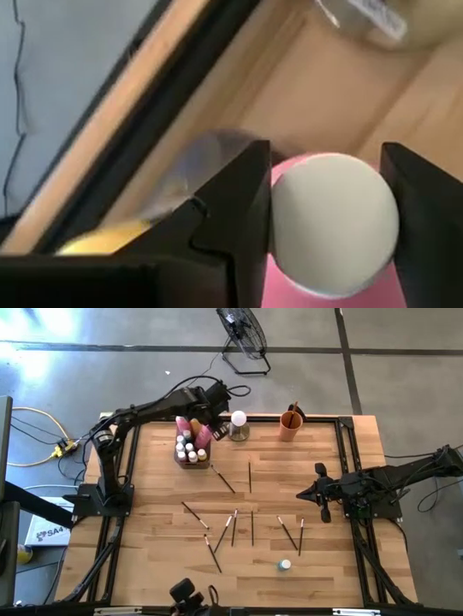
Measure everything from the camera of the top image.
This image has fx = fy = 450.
The Euclidean distance from the gripper fingertips to the white cap at (325,223) is 0.9 inches.
